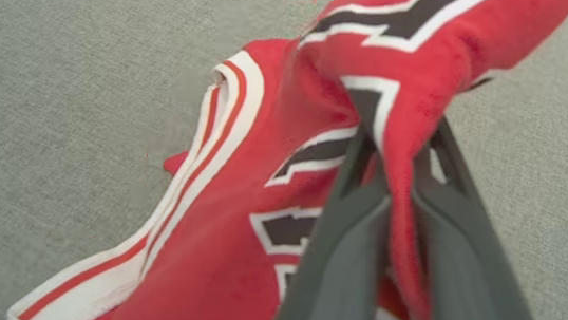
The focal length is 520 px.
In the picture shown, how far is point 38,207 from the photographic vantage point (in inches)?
10.91

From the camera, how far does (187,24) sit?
34.4 centimetres

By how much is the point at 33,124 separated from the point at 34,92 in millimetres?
22

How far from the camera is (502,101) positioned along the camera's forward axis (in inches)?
12.73

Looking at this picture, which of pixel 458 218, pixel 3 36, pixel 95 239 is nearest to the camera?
pixel 458 218

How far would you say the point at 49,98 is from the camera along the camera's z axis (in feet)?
1.013

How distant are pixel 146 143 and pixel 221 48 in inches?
3.08

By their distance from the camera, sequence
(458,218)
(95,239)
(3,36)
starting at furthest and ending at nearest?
(3,36)
(95,239)
(458,218)

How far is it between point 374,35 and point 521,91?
0.917 ft

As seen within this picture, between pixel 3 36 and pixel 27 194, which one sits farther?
pixel 3 36

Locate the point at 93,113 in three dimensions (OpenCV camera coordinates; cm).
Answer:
(-10.1, -2.6, 30.4)

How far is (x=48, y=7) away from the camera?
346 mm

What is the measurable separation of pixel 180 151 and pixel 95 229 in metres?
0.053

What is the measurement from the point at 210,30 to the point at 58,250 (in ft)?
0.504

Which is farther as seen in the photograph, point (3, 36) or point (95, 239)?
point (3, 36)

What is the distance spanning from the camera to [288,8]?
0.359 metres

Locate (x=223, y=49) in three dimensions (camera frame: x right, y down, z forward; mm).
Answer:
(-37, -69, 333)

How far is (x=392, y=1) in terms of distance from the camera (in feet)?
0.316

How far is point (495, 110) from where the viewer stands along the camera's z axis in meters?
0.320

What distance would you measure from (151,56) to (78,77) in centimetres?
4.0

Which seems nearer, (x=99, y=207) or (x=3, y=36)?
(x=99, y=207)

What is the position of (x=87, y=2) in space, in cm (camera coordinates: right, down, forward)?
(-12.5, -10.1, 35.0)

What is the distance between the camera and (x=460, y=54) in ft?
0.286
